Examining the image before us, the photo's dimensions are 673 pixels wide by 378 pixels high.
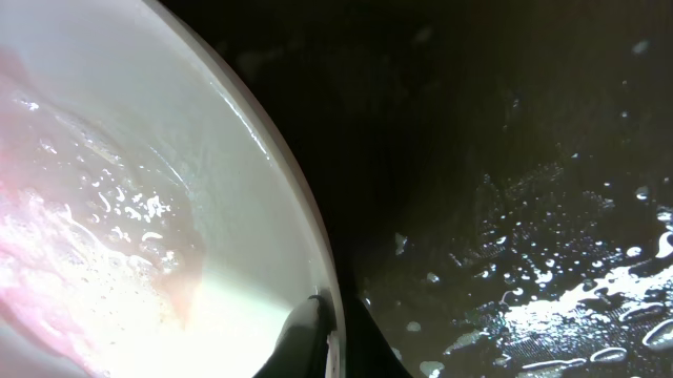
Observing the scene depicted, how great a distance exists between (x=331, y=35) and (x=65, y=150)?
0.081 m

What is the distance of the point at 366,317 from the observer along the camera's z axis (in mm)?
78

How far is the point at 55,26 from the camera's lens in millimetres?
80

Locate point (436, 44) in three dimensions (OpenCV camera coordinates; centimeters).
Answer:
(2.0, -2.8, 6.6)

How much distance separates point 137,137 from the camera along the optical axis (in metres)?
0.088

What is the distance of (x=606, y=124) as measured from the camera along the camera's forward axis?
64 mm

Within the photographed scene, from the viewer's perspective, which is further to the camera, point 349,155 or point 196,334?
point 196,334

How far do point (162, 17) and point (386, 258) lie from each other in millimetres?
78

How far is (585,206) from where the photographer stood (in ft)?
0.231

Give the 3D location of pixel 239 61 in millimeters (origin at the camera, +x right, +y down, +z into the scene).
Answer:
(-22, -29, 78)

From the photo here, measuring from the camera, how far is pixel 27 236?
0.112 metres

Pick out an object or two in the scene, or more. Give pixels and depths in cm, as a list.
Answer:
- wet tray floor (526,210): 7.4 cm

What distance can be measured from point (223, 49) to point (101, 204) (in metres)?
0.060

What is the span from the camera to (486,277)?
0.082 m

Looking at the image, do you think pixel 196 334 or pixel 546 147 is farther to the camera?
pixel 196 334

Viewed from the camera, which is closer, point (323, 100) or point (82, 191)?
point (323, 100)

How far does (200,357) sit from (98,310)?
0.040 meters

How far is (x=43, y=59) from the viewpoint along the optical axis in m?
0.084
